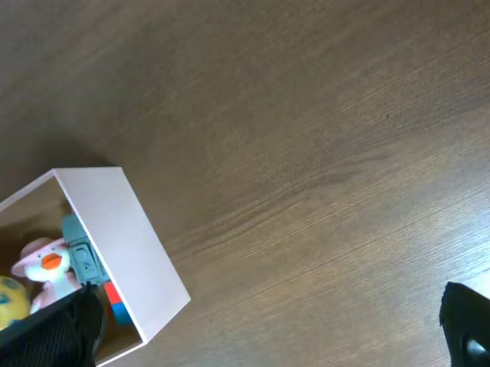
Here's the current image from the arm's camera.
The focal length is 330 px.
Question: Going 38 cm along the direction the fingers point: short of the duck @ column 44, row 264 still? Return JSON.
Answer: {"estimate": false}

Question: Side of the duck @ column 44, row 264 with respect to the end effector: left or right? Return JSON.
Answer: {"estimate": "left"}

